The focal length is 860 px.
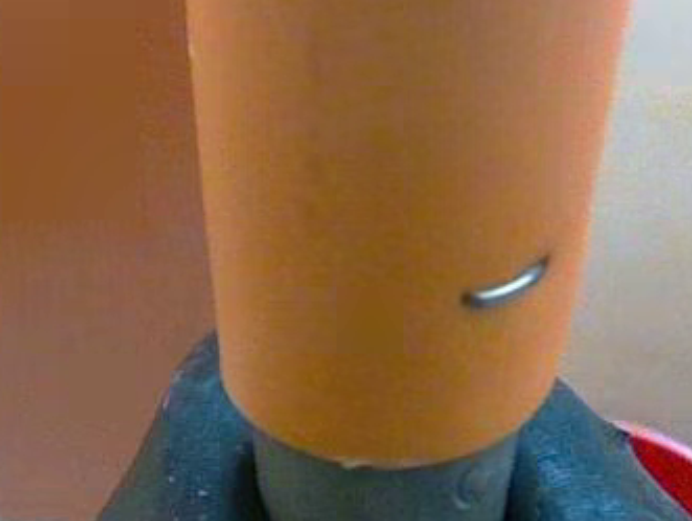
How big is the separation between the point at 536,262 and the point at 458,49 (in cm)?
1.5

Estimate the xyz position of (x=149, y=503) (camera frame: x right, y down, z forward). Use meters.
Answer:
(-0.015, 0.018, 0.062)

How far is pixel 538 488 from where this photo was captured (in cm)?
6.6

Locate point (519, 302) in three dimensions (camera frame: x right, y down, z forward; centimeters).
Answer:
(1.1, 0.3, 5.6)

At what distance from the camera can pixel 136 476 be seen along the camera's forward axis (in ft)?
0.218

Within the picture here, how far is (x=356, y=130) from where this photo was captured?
0.053 meters

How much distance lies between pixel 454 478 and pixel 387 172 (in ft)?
0.072

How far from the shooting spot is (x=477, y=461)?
2.34 inches

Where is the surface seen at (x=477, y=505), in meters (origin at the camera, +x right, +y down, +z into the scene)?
(0.010, 0.018, 0.062)

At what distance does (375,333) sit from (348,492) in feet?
0.042

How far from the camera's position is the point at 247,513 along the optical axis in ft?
0.209

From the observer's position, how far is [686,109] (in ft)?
2.403

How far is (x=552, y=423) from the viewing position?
0.230 ft

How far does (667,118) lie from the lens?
2.415ft

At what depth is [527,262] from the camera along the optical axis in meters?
0.056
